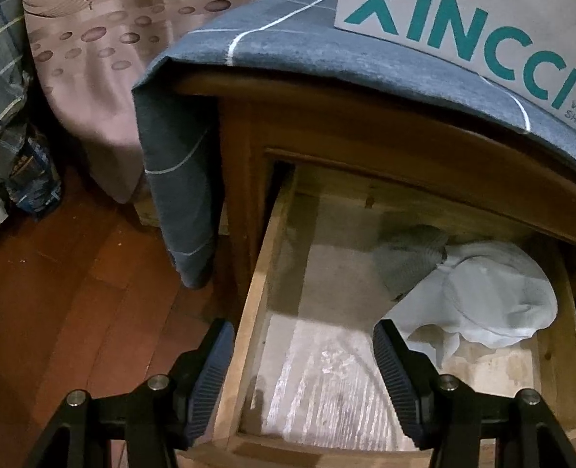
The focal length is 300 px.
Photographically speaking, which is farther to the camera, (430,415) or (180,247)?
(180,247)

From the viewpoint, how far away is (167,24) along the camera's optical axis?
0.376 metres

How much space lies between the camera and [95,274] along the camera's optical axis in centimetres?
57.0

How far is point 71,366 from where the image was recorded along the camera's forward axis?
446 millimetres

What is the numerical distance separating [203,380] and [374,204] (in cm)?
32.3

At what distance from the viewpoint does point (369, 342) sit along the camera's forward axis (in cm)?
27.1

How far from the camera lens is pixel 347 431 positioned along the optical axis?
0.219 m

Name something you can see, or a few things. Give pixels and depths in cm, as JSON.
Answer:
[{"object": "blue cloth", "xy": [288, 36], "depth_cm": 10.8}, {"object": "open wooden drawer", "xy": [254, 297], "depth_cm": 21.8}]

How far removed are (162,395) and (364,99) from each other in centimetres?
14.0

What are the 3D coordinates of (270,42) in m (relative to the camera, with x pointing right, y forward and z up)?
(-0.008, 0.104, 0.078)

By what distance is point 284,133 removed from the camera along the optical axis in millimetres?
186

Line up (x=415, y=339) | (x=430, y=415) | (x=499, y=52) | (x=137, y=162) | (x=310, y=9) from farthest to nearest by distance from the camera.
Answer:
(x=137, y=162), (x=415, y=339), (x=310, y=9), (x=499, y=52), (x=430, y=415)

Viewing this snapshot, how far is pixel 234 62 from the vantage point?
0.106 metres

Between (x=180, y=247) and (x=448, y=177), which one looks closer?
(x=448, y=177)

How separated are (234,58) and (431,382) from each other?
0.134 metres

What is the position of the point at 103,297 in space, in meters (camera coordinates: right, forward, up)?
(-0.397, 0.542, -0.132)

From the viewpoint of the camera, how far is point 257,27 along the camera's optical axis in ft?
0.421

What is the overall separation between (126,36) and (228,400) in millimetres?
565
